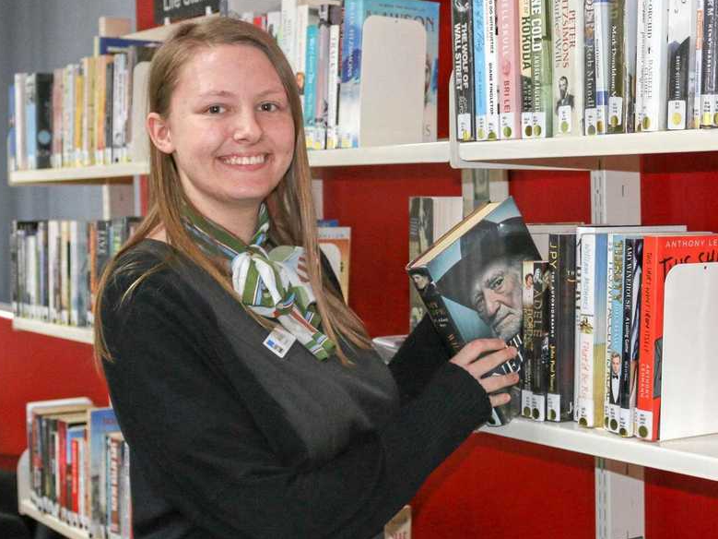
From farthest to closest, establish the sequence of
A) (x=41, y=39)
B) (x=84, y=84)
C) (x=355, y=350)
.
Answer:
(x=41, y=39) > (x=84, y=84) > (x=355, y=350)

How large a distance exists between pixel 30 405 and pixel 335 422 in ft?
6.66

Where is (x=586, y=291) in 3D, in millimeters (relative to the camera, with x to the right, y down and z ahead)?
(314, 30, 1483)

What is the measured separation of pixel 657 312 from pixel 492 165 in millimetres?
400

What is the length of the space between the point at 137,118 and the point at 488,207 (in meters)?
1.22

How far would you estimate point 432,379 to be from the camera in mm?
1509

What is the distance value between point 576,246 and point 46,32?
3.20 m

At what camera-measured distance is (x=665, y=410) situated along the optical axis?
140 centimetres

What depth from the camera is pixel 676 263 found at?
1.40 meters

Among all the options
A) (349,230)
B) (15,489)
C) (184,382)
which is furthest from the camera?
(15,489)

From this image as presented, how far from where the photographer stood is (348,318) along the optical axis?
1.74 meters

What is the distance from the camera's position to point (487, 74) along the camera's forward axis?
1.62m

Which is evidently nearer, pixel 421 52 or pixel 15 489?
pixel 421 52

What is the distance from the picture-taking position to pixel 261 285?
156cm

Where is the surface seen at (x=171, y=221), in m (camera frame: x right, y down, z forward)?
(-0.27, -0.07, 1.60)

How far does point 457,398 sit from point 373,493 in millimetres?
174

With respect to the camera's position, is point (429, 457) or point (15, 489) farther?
point (15, 489)

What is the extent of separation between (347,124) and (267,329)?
53 centimetres

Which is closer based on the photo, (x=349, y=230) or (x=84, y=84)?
(x=349, y=230)

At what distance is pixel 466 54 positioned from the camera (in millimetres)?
1649

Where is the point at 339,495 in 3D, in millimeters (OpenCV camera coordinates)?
(-25, 291, 1407)

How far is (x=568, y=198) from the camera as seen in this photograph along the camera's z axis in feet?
6.68

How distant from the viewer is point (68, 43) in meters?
4.04
